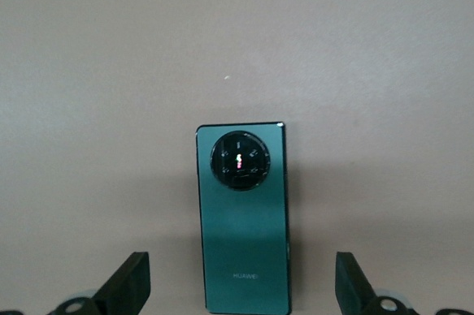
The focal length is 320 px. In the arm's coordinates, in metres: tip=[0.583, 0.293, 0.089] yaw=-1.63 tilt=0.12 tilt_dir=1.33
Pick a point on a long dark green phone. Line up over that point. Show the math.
Long dark green phone: at (243, 217)
Where the gripper would land: (261, 212)
Gap right in the picture ≈ -0.015 m
Gap up in the picture ≈ -0.005 m
Picture right, in the arm's axes = (cos(yaw), sin(yaw)) = (cos(-1.63), sin(-1.63)) = (-0.059, -0.998)
Picture up, in the arm's axes = (-sin(yaw), cos(yaw)) = (0.998, -0.059)
Move = gap right · picture right + gap up · picture up = -0.015 · (-0.059, -0.998) + (-0.005) · (0.998, -0.059) = (-0.004, 0.015) m
New position = tip + move = (0.583, 0.293) + (-0.004, 0.015) = (0.579, 0.308) m
Distance to move = √((-0.004)² + 0.015²) = 0.016 m
Lined up to begin with (within 0.02 m)? 0.016 < 0.02, so yes
